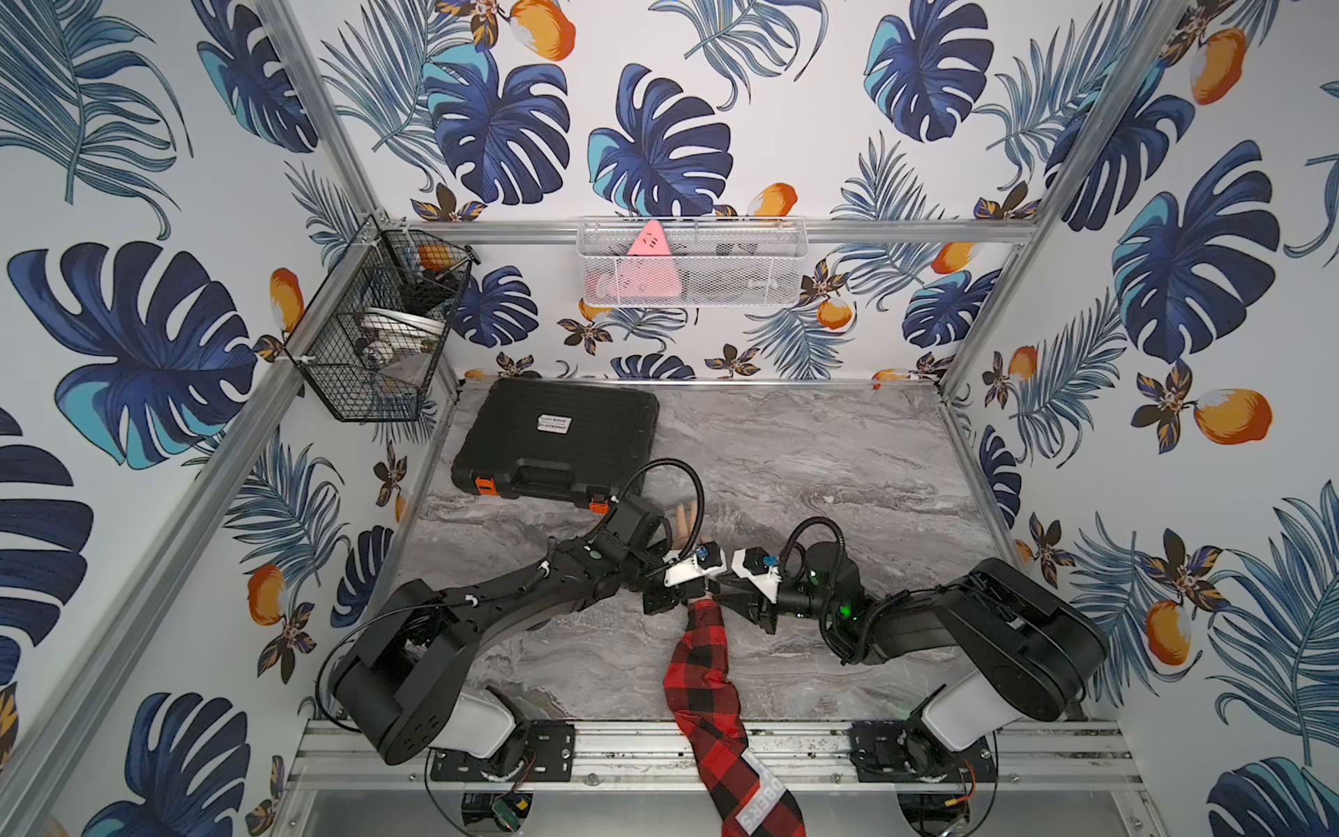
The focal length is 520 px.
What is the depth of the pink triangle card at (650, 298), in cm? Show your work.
True span ~ 10.0 cm
Endpoints: (622, 298), (678, 298)
Apparent span = 678 - 622 = 56 px
Depth = focal length * true span / apparent span = 520 * 10.0 / 56 = 92.9 cm
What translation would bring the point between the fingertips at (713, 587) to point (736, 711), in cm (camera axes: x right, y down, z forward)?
2.9, 16.5, -7.1
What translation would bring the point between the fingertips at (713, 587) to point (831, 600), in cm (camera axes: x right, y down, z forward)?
15.0, -2.1, -13.5
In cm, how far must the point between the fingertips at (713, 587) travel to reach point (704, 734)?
21.0
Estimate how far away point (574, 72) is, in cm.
76.8
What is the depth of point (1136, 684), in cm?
75.4
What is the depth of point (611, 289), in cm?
91.8
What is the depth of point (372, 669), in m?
0.447
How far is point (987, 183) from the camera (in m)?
0.905
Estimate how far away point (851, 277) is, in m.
1.052
